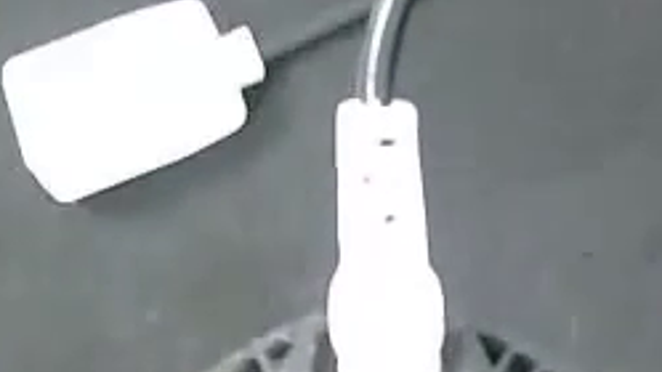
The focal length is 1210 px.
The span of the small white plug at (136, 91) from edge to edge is 3 centimeters.
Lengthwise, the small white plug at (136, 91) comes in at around 6 centimeters.
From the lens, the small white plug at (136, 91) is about 27 centimeters away.
